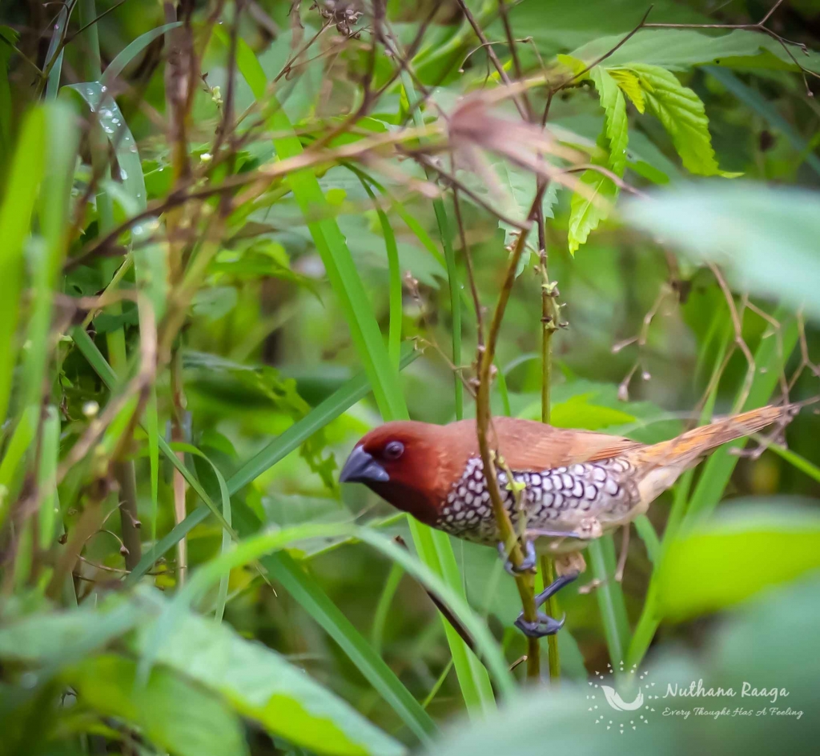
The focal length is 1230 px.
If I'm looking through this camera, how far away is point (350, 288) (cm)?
About 29.9 centimeters from the camera.
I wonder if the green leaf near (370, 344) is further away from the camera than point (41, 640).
yes
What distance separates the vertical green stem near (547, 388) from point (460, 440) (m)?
That's roughly 0.029 meters.
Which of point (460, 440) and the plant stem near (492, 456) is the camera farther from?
Point (460, 440) is further away.
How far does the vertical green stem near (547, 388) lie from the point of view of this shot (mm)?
The vertical green stem near (547, 388) sits about 307 millimeters away.
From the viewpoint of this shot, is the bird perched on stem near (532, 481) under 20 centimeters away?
no
